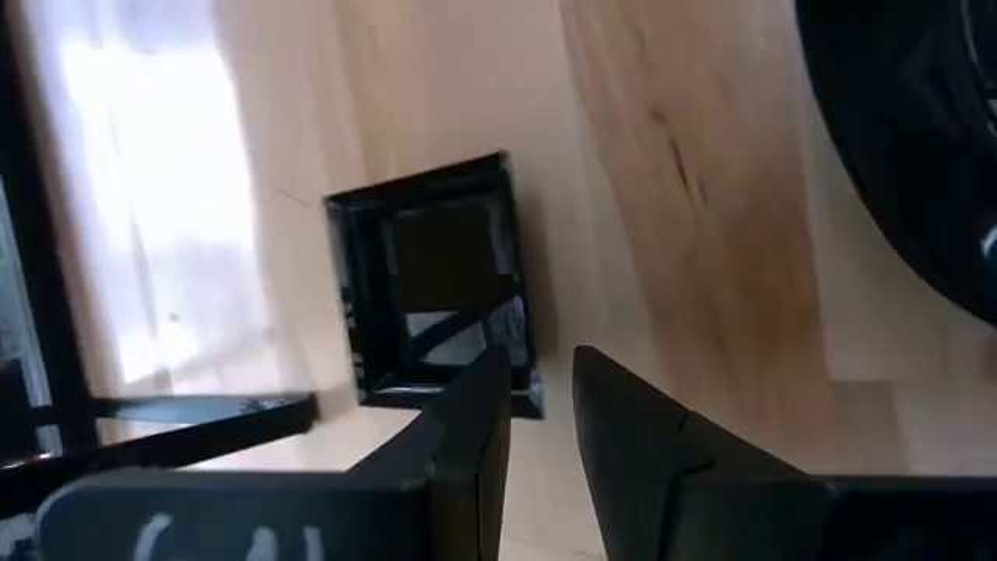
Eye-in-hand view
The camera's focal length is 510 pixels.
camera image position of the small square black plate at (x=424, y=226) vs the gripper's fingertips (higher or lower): Higher.
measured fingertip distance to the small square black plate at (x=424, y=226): 56 millimetres.
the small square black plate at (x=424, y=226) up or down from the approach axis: Up.
